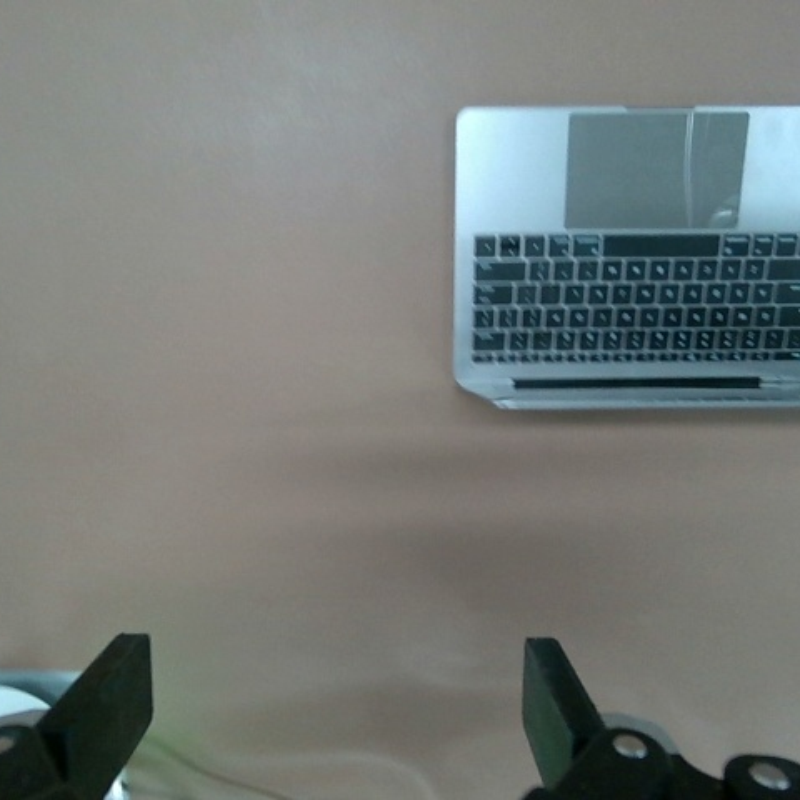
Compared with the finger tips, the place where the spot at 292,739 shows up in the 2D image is lower.
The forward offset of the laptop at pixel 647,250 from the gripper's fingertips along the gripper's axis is 35.5 centimetres.
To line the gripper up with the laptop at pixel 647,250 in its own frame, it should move 21.9 centimetres to the right and 15.5 centimetres up.
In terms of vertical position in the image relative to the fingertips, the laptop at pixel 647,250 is further up.
